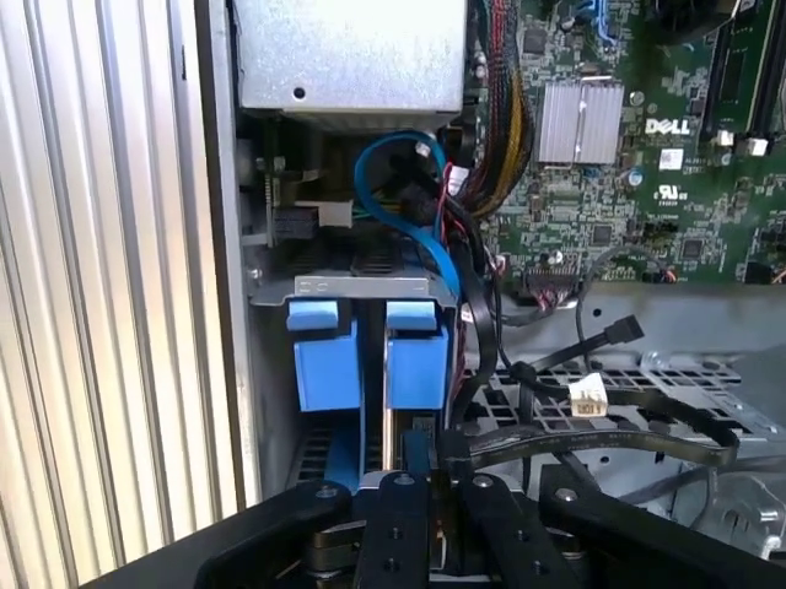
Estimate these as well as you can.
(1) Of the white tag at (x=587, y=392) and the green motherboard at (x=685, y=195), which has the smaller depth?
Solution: The white tag.
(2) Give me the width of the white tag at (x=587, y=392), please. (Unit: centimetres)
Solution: ~1.5 centimetres.
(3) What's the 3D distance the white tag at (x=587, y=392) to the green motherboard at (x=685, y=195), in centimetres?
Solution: ~16.3 centimetres.
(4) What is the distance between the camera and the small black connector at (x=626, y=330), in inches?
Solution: ~10.9 inches.
